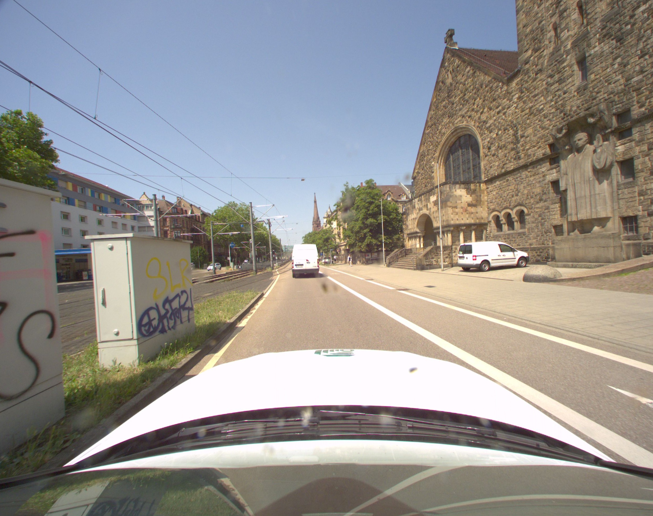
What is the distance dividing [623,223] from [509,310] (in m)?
11.9

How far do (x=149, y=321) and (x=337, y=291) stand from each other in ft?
25.5

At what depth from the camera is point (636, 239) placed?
37.7 feet

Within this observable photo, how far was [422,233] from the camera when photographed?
24754 millimetres

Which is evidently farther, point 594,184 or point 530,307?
point 594,184

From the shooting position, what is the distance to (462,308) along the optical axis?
6.72 metres

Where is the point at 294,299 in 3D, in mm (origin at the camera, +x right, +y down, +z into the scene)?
(-1300, 1515, 8729)

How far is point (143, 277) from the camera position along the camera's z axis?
349 cm

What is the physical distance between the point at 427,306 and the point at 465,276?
23.9 feet

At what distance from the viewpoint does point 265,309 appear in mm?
7352

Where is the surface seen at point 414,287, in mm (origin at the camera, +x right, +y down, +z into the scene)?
(3708, 1363, 10808)

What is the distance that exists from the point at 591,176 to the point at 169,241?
18752 millimetres

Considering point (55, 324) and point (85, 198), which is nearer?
point (55, 324)

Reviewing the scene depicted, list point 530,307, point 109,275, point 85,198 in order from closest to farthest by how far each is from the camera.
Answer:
point 109,275 → point 530,307 → point 85,198

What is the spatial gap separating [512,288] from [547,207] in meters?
10.6

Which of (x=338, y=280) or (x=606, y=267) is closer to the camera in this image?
(x=606, y=267)

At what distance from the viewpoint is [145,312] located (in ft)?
11.3

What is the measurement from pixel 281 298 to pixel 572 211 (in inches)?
649

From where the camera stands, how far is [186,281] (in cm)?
458

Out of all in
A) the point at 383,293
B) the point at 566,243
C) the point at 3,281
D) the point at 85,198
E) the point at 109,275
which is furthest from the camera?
the point at 85,198

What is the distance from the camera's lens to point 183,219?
70.4 metres

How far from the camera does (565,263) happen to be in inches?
532

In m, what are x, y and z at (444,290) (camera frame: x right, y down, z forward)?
(4.49, 1.32, 9.69)
